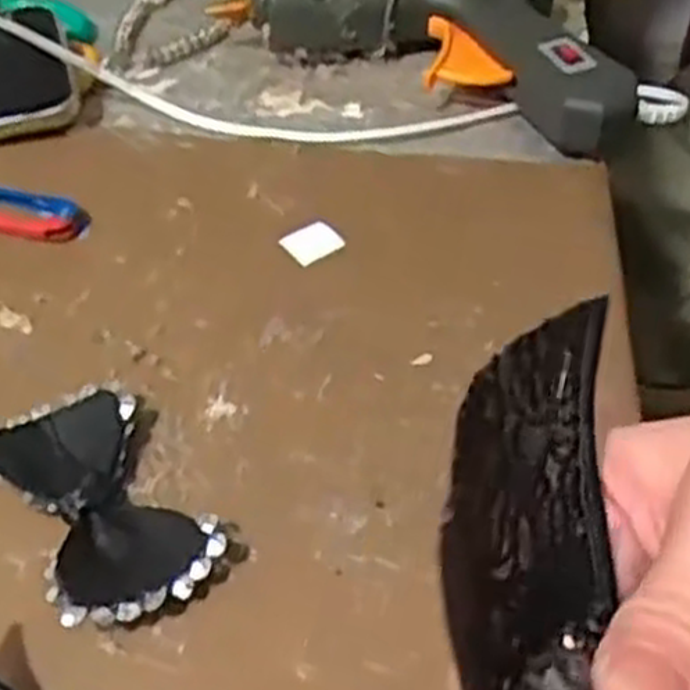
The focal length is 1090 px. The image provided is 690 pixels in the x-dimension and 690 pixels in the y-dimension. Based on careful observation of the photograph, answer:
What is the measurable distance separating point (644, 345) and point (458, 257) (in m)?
0.683

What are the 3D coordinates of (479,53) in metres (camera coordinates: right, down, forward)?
(0.067, -0.144, 0.535)

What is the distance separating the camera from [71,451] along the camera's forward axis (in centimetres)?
38.7

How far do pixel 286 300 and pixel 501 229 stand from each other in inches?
4.13

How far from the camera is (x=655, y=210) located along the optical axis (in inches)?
43.78

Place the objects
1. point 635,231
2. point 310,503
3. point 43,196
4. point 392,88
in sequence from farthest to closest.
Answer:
point 635,231 → point 392,88 → point 43,196 → point 310,503

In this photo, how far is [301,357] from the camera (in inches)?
16.99

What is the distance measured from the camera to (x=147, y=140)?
528 millimetres

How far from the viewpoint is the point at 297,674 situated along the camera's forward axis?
1.117ft

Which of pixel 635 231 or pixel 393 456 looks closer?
pixel 393 456

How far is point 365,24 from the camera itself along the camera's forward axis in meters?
0.558

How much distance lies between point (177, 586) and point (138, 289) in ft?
0.494

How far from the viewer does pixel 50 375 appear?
424mm

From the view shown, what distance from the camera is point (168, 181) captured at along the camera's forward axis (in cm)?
50.6

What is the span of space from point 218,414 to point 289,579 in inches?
2.91

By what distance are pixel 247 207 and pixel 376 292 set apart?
0.257 feet

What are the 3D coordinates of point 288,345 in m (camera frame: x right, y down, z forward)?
(-0.022, 0.000, 0.436)

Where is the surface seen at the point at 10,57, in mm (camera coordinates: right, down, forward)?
(-149, -129, 505)

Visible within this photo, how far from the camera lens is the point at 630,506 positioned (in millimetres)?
226

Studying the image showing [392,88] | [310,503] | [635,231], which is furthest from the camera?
[635,231]

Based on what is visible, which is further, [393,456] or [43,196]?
[43,196]

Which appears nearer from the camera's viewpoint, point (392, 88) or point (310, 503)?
point (310, 503)

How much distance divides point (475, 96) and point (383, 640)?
298mm
